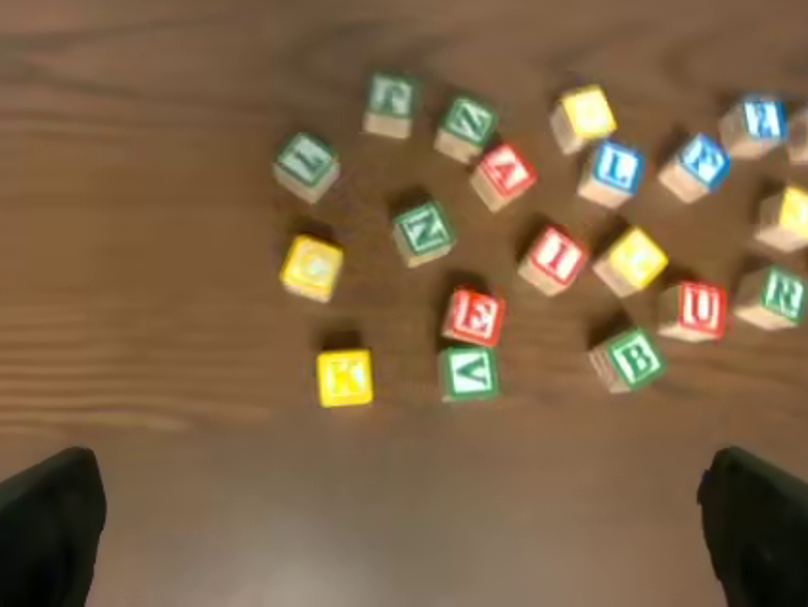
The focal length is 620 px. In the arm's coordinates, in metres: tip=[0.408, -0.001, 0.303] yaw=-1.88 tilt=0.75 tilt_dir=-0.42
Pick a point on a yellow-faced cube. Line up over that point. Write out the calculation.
Yellow-faced cube: at (630, 261)
Where the gripper would land: (342, 456)
Error right in the image ≈ 0.181 m
Error up in the image ≈ 0.122 m
Image right, in the arm's axes = (cos(yaw), sin(yaw)) = (cos(-1.88), sin(-1.88)) = (-0.304, -0.953)
Image up, in the arm's axes = (-sin(yaw), cos(yaw)) = (0.953, -0.304)
Move = error right × image right + error up × image up = 0.181 × (-0.304, -0.953) + 0.122 × (0.953, -0.304) = (0.061, -0.210) m
New position = tip + move = (0.408, -0.001) + (0.061, -0.210) = (0.469, -0.211) m
Distance to move = √(0.061² + (-0.210)²) = 0.219 m
Lined up before moving (within 0.02 m)? 0.219 ≥ 0.02, so no
